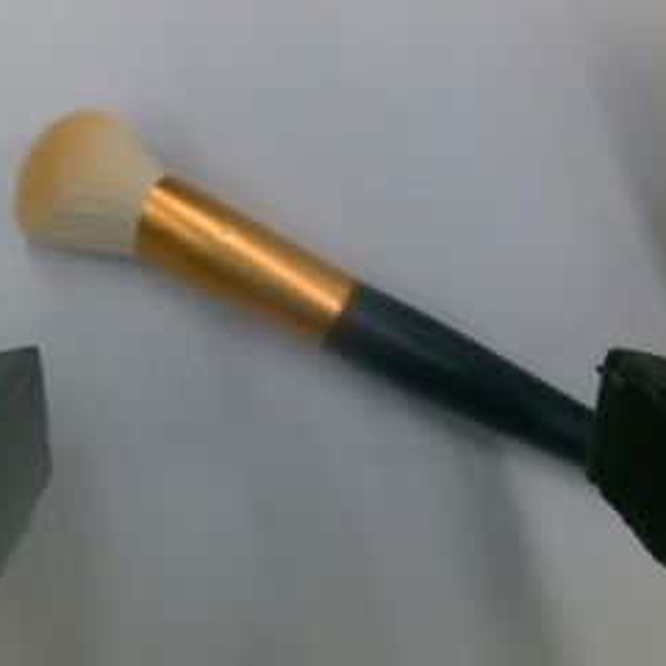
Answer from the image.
The real-world width of the gold ferrule is close to 1.7 cm.
The length of the gold ferrule is about 4.5 cm.
A string stretched from the gold ferrule @ <201, 240> to the brush @ <101, 201> would measure 2.2 cm.
